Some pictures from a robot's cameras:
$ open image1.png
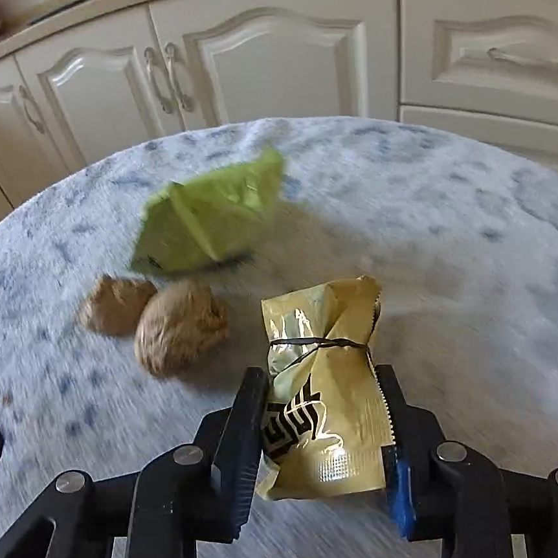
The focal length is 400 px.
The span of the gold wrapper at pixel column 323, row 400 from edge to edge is three centimetres.
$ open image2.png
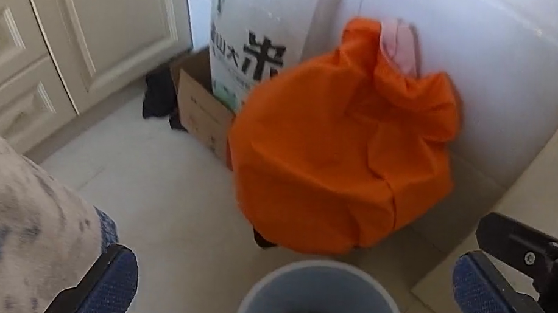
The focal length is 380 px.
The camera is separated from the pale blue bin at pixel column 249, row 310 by fifty-one centimetres.
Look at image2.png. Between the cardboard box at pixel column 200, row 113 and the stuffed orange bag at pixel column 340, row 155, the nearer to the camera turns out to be the stuffed orange bag.
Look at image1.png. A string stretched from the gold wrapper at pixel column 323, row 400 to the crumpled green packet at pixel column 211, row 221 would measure seven centimetres.
